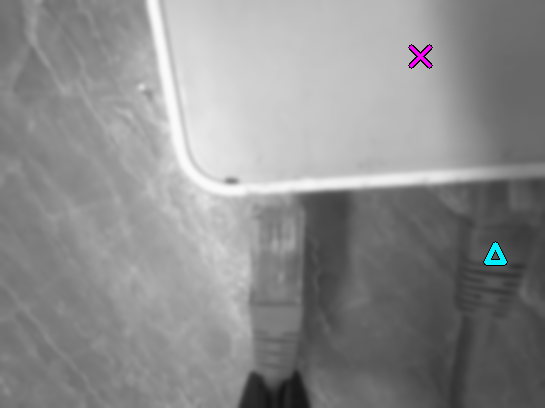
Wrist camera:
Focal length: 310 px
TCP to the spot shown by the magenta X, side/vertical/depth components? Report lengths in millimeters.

28 to the right / 86 up / 0 forward

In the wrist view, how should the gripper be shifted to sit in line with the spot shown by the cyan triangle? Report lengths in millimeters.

49 to the right / 51 up

